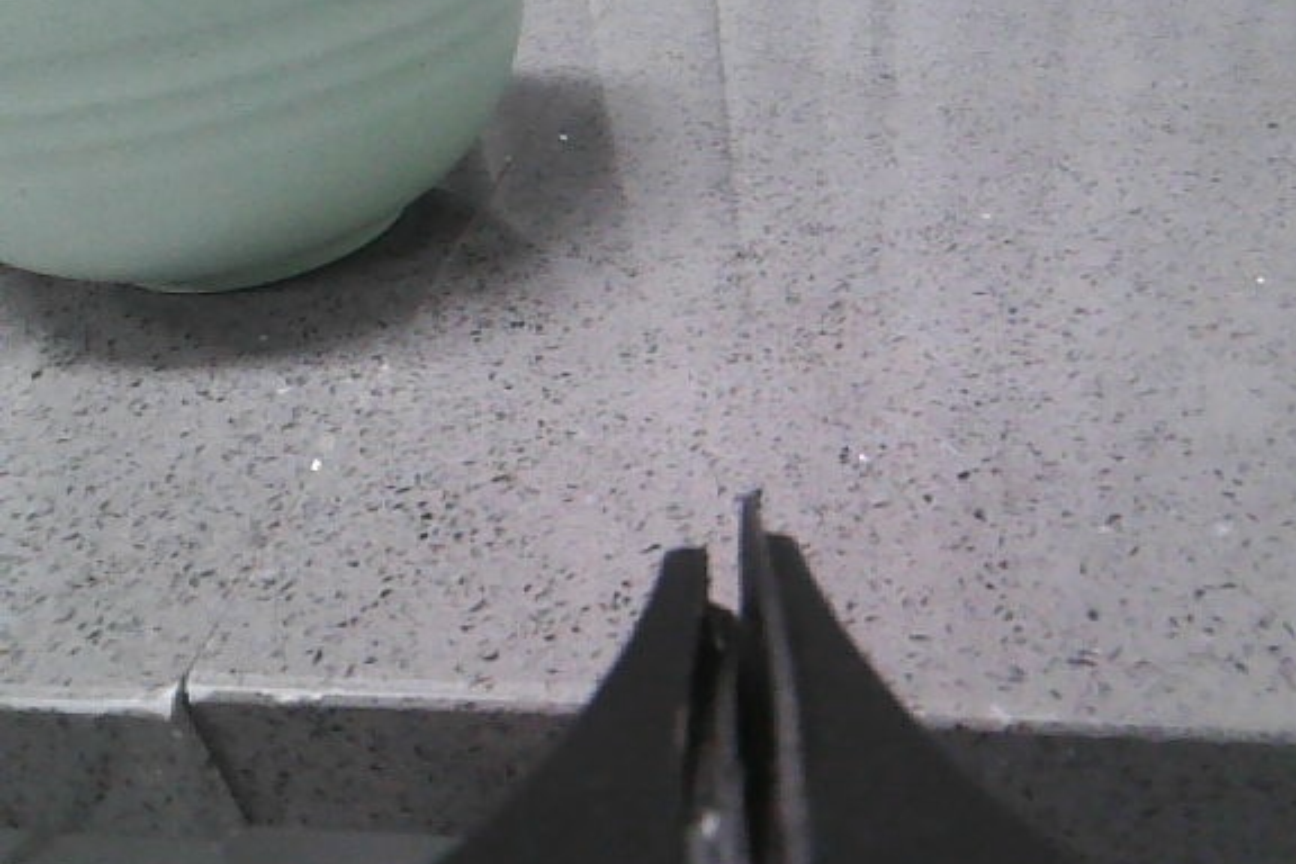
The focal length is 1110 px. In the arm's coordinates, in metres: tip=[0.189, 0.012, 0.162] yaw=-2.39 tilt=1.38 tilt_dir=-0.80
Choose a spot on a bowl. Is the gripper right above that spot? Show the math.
Bowl: pixel (250, 61)
Where the gripper would land: below the picture
Gap right in the picture ≈ -0.095 m
Gap up in the picture ≈ 0.140 m
Picture right, in the arm's axes = (cos(yaw), sin(yaw)) = (cos(-2.39), sin(-2.39)) = (-0.731, -0.683)
Picture up, in the arm's axes = (-sin(yaw), cos(yaw)) = (0.683, -0.731)
Move = gap right × picture right + gap up × picture up = -0.095 × (-0.731, -0.683) + 0.140 × (0.683, -0.731) = (0.165, -0.037) m
Target = tip + move = (0.189, 0.012) + (0.165, -0.037) = (0.354, -0.025) m
Distance to move = √(0.165² + (-0.037)²) = 0.169 m
Lined up (within 0.02 m)? 0.169 ≥ 0.02, so no
